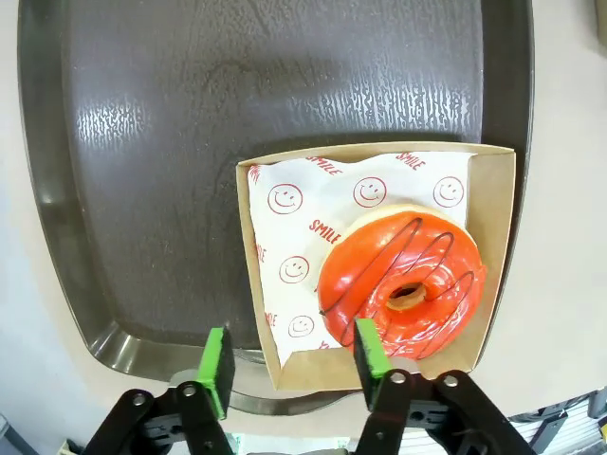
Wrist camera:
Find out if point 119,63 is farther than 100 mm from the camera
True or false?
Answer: true
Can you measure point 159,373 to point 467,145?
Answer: They're about 252 mm apart.
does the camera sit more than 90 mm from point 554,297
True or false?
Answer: true
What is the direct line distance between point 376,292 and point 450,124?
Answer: I get 98 mm.
